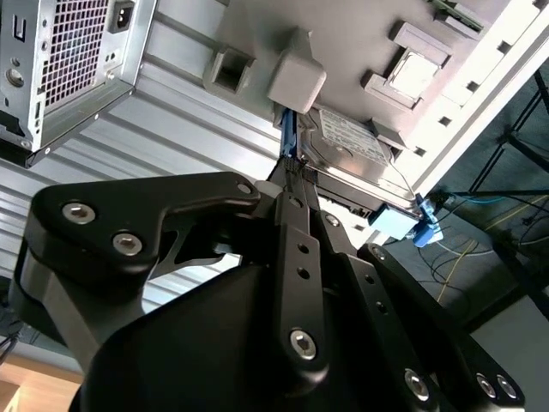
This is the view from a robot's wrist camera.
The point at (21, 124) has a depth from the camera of 0.192 metres.
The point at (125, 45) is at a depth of 0.310 metres.
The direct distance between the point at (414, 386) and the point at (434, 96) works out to 0.327 metres.
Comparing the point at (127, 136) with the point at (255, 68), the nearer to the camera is the point at (255, 68).
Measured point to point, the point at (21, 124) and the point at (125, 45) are 0.156 metres apart.
